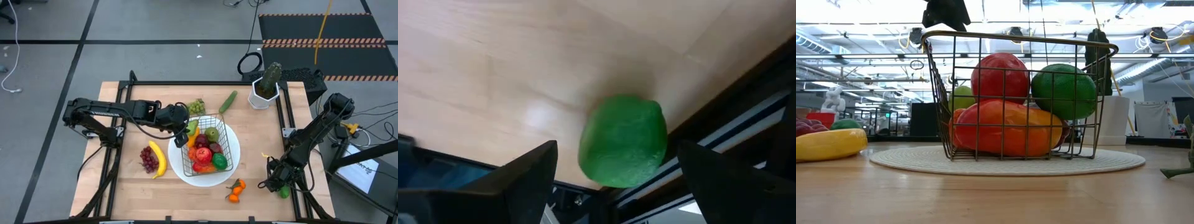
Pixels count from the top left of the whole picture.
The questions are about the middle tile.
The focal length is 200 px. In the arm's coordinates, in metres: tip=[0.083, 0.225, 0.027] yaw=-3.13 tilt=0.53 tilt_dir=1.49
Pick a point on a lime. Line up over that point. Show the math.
Lime: at (623, 140)
Spot straight below the gripper: (617, 147)
Gap right in the image ≈ 0.002 m
Gap up in the image ≈ 0.010 m
Image right, in the arm's axes = (cos(yaw), sin(yaw)) = (cos(-3.13), sin(-3.13)) = (-1.000, -0.012)
Image up, in the arm's axes = (-sin(yaw), cos(yaw)) = (0.012, -1.000)
Move = gap right × image right + gap up × image up = 0.002 × (-1.000, -0.012) + 0.010 × (0.012, -1.000) = (-0.002, -0.010) m
Target = tip + move = (0.083, 0.225) + (-0.002, -0.010) = (0.081, 0.215) m
Distance to move = √((-0.002)² + (-0.010)²) = 0.010 m
Lined up before moving (within 0.02 m)? 0.010 < 0.02, so yes
